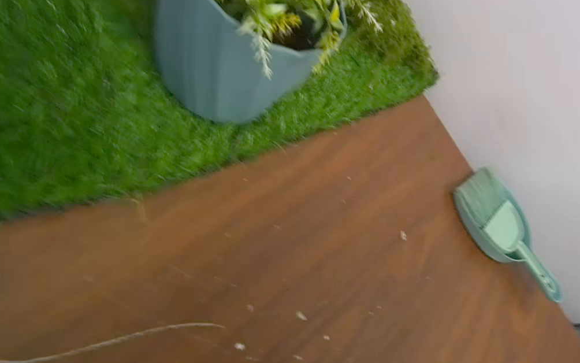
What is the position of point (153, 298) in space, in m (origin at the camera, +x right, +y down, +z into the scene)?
(-0.091, 0.076, 0.295)

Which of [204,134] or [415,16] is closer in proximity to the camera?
[204,134]

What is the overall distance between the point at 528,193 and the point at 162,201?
51.6 cm

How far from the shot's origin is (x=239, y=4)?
25.8 centimetres

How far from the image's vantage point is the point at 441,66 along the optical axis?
1.847ft

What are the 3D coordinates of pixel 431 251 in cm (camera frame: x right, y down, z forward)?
(17.4, 8.1, 45.5)

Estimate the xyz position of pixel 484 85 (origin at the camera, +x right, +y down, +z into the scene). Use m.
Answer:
(0.289, -0.132, 0.530)

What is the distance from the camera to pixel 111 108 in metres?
0.316

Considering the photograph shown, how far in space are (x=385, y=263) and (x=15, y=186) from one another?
312 mm

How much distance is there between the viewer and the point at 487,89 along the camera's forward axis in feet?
1.735

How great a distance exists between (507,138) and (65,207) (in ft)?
1.769

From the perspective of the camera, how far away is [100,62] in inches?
12.68

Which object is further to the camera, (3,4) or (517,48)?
(517,48)

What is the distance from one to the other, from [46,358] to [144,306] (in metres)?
0.056

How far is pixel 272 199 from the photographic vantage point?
37.5 centimetres

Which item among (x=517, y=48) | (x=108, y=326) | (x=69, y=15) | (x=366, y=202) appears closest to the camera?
(x=108, y=326)

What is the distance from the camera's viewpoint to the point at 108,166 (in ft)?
0.992

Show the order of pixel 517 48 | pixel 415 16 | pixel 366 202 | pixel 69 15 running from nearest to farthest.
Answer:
pixel 69 15, pixel 366 202, pixel 517 48, pixel 415 16

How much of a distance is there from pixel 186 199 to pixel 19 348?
13.0cm

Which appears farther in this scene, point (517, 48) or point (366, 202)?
point (517, 48)

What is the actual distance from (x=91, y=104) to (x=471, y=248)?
0.452 metres

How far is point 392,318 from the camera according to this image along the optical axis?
1.265 ft

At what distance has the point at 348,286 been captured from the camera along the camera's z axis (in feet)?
1.234
